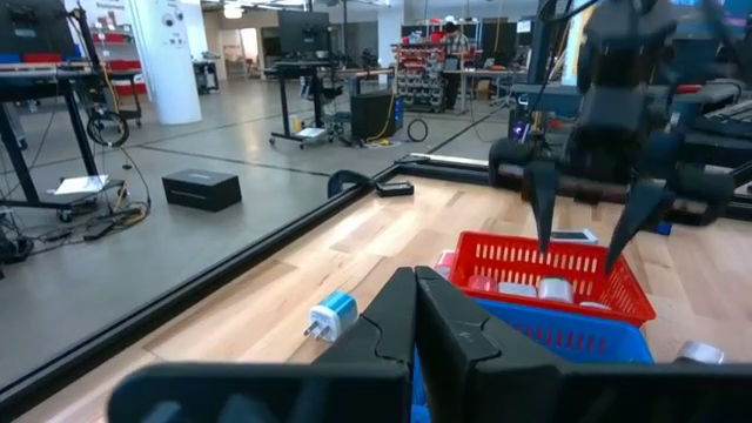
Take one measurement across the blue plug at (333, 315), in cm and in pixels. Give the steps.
True span ≈ 4.7 cm
Endpoints: (313, 334), (353, 297)
Span in the image = √((353 − 313)² + (334 − 297)²) = 54 px
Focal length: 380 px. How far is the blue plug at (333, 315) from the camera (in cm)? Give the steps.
Depth = focal length × true span / span in the image = 380 × 4.7 / 54 = 33.1 cm
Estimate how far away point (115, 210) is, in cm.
279.2
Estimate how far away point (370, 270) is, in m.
0.447
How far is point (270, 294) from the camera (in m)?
0.404
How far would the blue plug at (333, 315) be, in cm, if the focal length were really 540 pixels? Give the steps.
Depth = focal length × true span / span in the image = 540 × 4.7 / 54 = 47.0 cm
